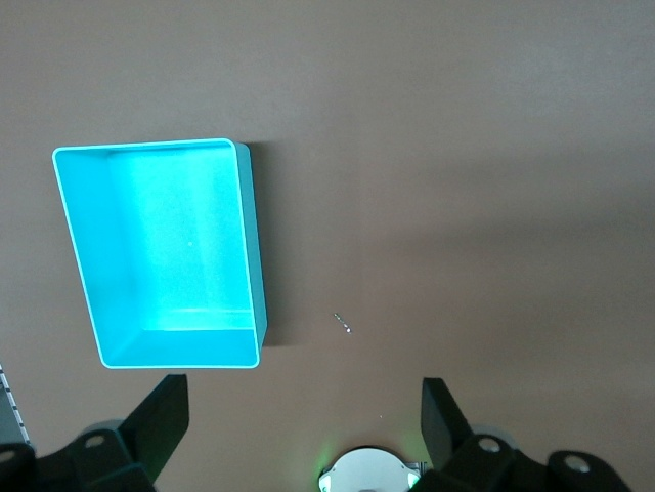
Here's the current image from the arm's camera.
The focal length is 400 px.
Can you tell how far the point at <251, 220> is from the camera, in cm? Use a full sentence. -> From the lens, the point at <251, 220> is about 53.3 centimeters away.
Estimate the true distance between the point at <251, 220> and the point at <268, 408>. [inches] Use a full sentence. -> The distance of the point at <251, 220> from the point at <268, 408> is about 12.9 inches.
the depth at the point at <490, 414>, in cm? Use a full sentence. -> The distance between the lens and the point at <490, 414> is 64.3 centimeters.
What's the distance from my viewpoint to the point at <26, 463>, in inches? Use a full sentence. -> From the lens, the point at <26, 463> is about 3.9 inches away.
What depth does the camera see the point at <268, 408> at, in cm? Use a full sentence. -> Along the camera's viewing axis, the point at <268, 408> is 65.9 centimeters out.
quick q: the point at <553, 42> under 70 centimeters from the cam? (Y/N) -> Y.
